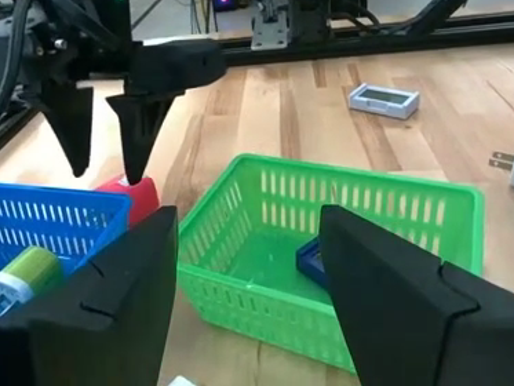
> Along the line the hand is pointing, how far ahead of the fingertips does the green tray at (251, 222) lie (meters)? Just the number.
0.182
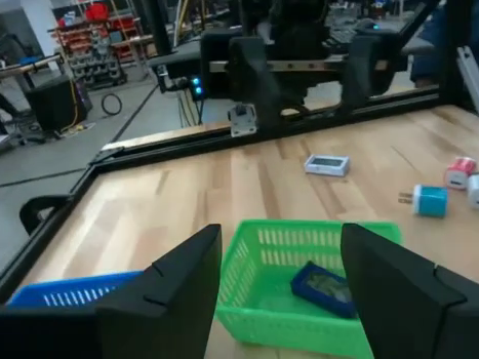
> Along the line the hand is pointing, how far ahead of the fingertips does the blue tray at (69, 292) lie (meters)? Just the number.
0.154
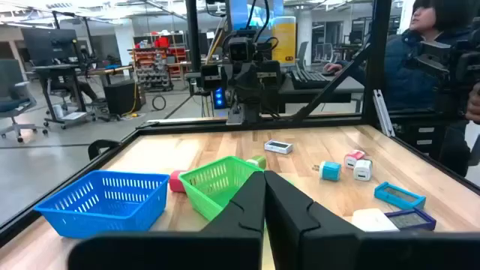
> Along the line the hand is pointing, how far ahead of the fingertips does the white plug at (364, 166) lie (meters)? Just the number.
0.303
